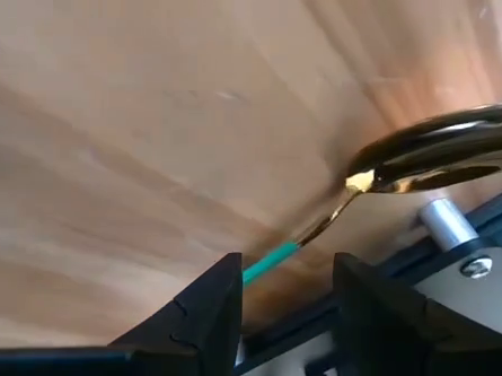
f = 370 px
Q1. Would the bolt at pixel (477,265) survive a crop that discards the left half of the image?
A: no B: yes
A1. B

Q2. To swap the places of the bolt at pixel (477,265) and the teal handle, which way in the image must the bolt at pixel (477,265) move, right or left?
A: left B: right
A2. A

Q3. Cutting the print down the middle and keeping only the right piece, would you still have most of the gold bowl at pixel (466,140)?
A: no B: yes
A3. B

